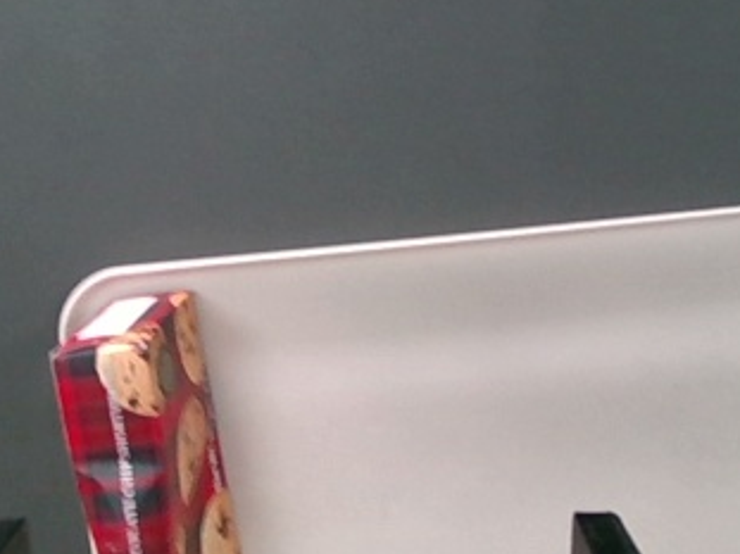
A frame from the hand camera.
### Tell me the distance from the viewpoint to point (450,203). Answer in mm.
approx. 450 mm

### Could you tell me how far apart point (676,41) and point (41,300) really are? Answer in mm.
approx. 334 mm

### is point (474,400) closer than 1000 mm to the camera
yes

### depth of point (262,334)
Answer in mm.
approx. 461 mm

